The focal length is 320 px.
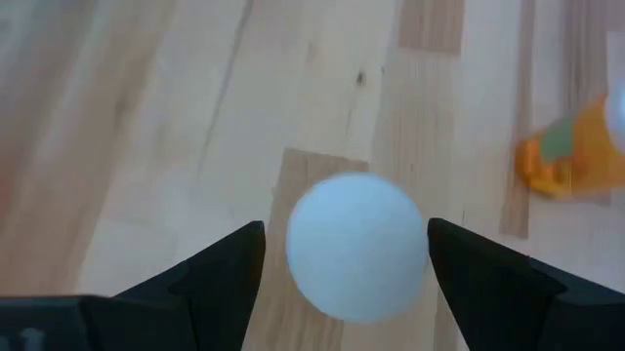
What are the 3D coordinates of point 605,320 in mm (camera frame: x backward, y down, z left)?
(-46, 21, -43)

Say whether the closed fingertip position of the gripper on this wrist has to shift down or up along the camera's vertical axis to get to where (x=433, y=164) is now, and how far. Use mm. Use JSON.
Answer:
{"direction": "up", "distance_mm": 27}

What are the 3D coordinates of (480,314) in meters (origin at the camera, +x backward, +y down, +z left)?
(-0.076, 0.033, -0.040)

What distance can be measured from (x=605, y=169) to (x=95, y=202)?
23.6 centimetres

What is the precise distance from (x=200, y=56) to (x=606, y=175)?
0.679ft

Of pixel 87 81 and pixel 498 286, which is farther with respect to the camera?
pixel 87 81

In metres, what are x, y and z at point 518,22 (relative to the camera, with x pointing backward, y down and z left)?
(-0.193, -0.096, -0.125)

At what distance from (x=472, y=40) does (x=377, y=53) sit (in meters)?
0.06

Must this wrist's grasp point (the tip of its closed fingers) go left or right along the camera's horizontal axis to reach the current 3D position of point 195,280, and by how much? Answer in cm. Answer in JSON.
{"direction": "left", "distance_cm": 3.5}

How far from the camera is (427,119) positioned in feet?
0.58

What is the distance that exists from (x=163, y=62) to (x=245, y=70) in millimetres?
49

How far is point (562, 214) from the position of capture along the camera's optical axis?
165 mm

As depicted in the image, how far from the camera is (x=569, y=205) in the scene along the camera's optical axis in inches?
6.55

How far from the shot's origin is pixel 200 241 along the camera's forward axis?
0.16 m

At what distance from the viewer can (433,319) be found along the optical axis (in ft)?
0.50

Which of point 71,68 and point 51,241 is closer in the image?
point 51,241

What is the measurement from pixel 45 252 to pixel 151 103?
94 millimetres

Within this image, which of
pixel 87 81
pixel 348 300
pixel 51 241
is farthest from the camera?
pixel 87 81

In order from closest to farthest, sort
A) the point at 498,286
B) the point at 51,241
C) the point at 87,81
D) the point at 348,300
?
the point at 498,286 → the point at 348,300 → the point at 51,241 → the point at 87,81

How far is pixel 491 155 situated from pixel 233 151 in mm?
141

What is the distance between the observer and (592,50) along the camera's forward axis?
0.618 ft

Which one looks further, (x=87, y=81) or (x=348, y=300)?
(x=87, y=81)

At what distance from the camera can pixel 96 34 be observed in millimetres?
189

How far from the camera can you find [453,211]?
0.17 m

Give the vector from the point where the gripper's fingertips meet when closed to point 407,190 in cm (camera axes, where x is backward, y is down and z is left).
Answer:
(-5.9, -1.3, -3.9)

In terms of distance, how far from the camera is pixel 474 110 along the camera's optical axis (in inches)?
7.05

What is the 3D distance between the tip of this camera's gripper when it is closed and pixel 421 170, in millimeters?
81
